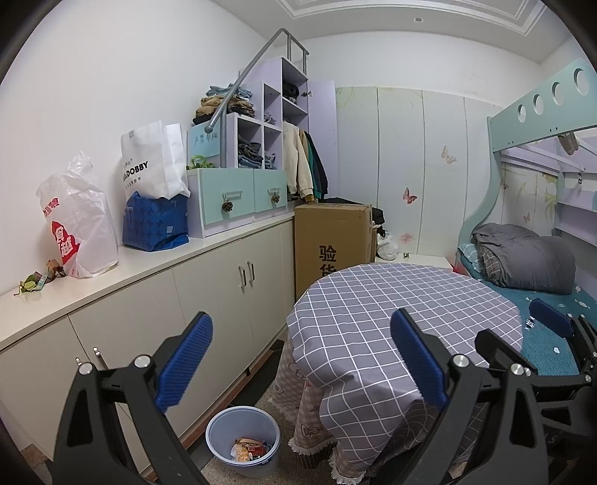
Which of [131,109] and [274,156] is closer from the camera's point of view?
[131,109]

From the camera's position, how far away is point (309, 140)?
163.1 cm

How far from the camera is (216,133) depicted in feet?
3.296

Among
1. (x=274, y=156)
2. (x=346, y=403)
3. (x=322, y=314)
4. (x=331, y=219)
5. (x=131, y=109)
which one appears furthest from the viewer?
(x=274, y=156)

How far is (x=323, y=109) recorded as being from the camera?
1722 millimetres

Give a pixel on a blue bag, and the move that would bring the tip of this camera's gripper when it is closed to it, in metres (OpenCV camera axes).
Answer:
(157, 220), offset (-0.526, -0.138, 0.595)

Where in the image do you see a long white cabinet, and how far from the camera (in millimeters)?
(149, 284), 564 millimeters

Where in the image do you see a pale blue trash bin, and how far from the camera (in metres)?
[243, 442], 0.644 metres

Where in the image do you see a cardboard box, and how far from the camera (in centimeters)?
(332, 239), 135.1 centimeters

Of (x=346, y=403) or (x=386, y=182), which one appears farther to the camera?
(x=386, y=182)

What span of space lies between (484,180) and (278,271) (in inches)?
72.69

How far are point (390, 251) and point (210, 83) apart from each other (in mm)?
1805

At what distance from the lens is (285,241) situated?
4.546ft

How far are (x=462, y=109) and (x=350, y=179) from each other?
126.5 cm

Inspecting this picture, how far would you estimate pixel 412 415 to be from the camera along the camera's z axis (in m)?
0.246

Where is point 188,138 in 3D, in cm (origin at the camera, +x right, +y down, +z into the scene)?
(-65.4, -64.4, 111.9)

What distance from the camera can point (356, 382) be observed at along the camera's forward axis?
0.296 metres

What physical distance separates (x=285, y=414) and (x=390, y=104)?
7.172 ft

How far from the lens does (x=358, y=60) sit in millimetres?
1535

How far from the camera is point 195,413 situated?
712 millimetres

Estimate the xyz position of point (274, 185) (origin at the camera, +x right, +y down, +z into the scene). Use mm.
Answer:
(-158, -382, 1353)
